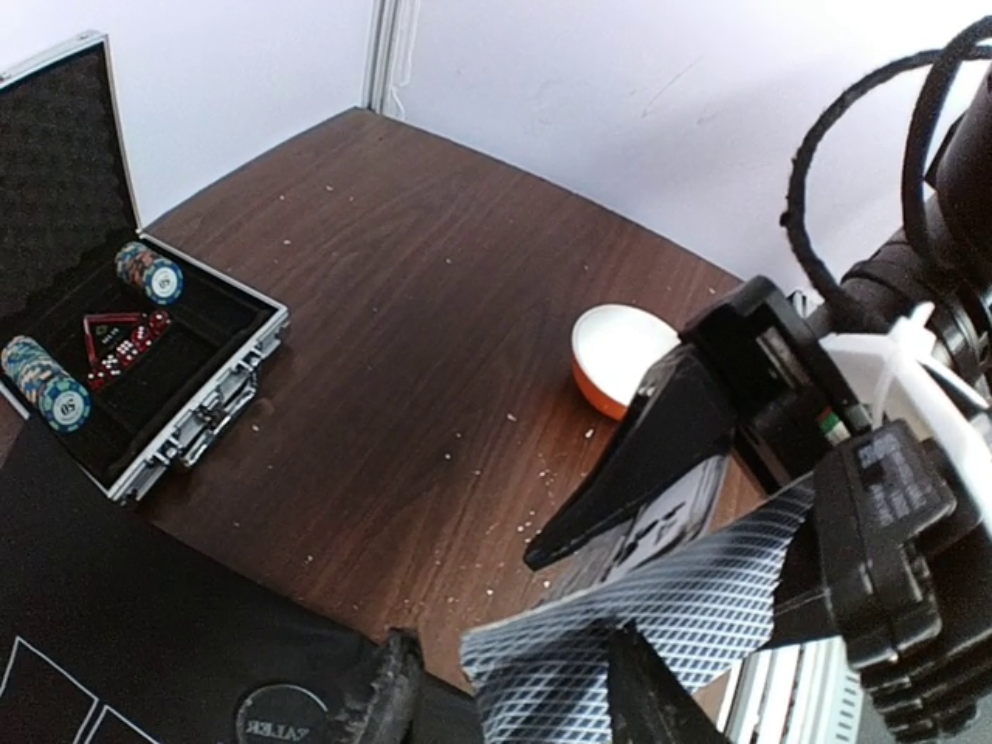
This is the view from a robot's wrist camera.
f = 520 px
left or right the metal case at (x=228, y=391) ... Left.
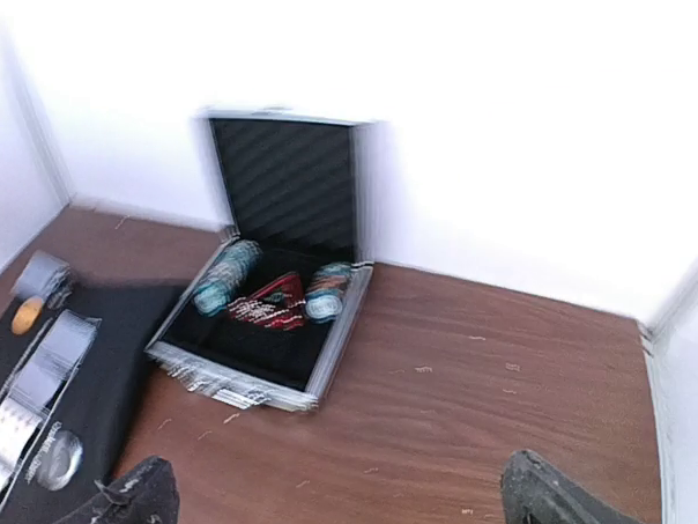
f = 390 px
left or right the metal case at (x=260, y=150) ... Left.
